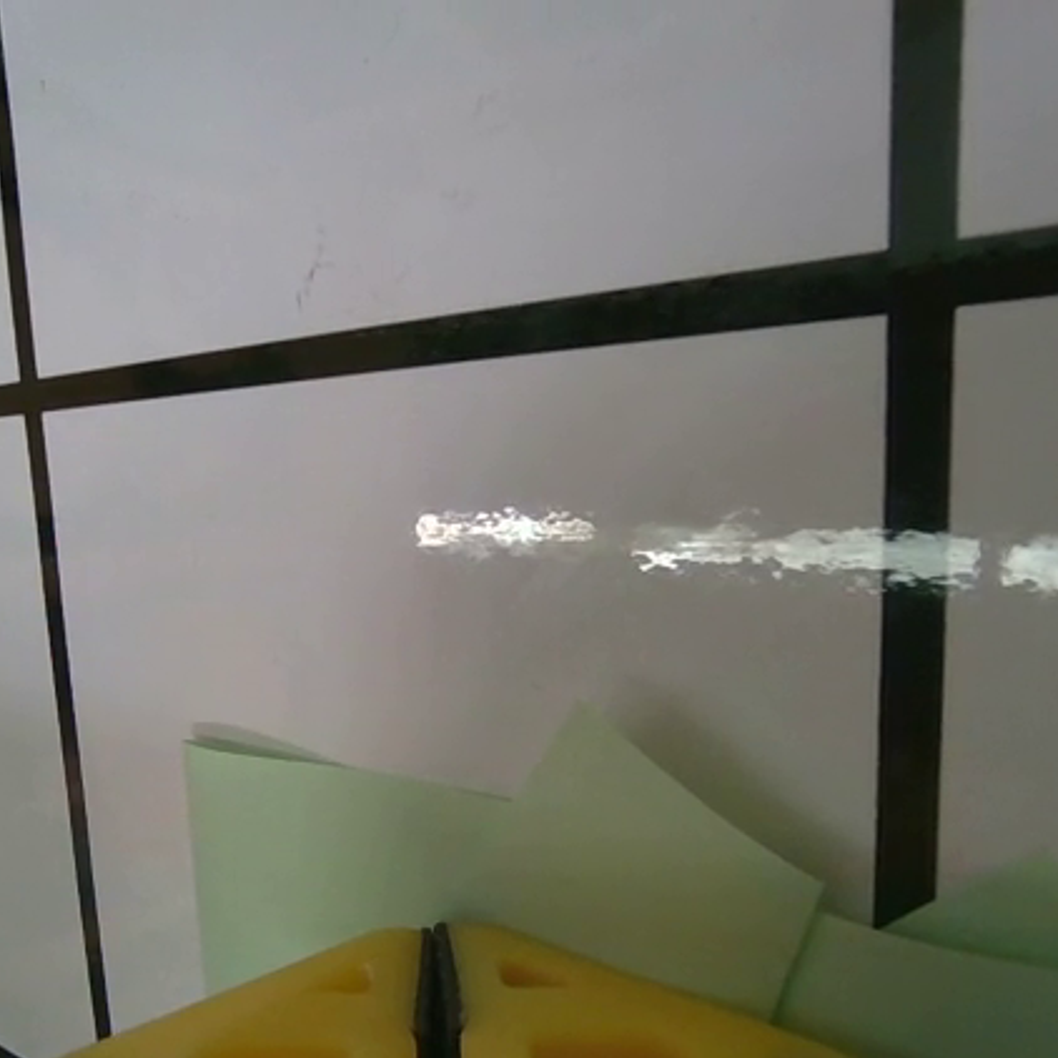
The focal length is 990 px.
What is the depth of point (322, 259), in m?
0.09
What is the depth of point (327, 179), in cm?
8.8
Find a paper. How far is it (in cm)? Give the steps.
Location: (607, 863)
Edge pixels: (513, 805), (807, 928)
Apparent size = sqrt((807 - 513)**2 + (928 - 805)**2) = 319 px
Physical size ~ 2.5 cm
Depth = focal length * physical size / apparent size = 990 * 2.5 / 319 = 7.8 cm
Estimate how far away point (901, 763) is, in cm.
6.6
